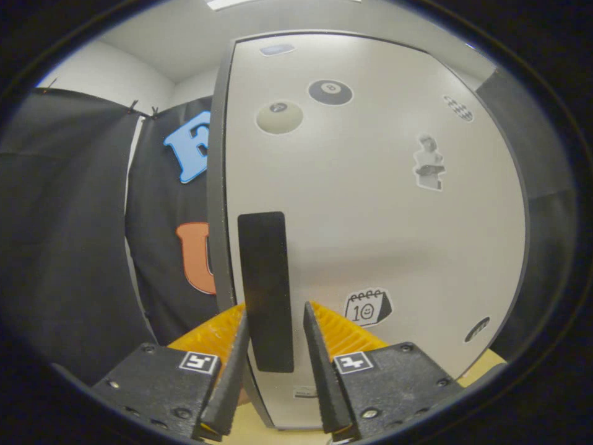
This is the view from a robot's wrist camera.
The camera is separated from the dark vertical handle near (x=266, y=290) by 120 millimeters.
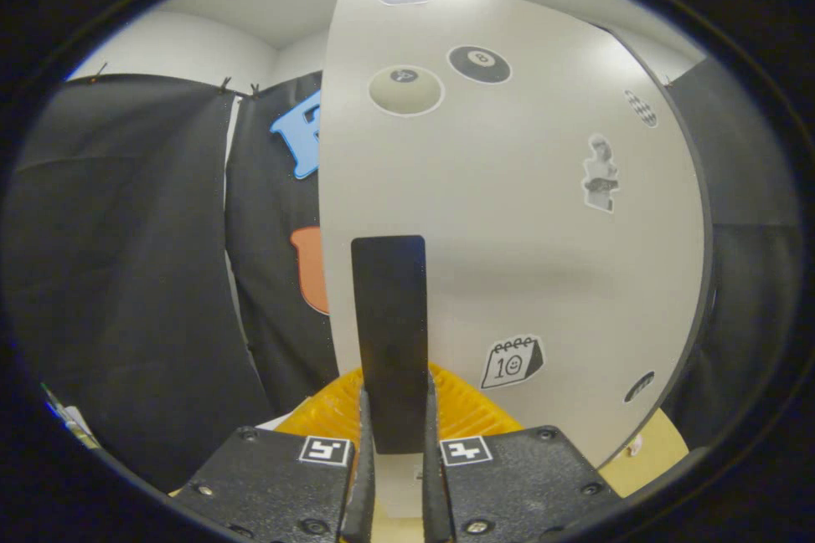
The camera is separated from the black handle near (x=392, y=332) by 117 millimeters.
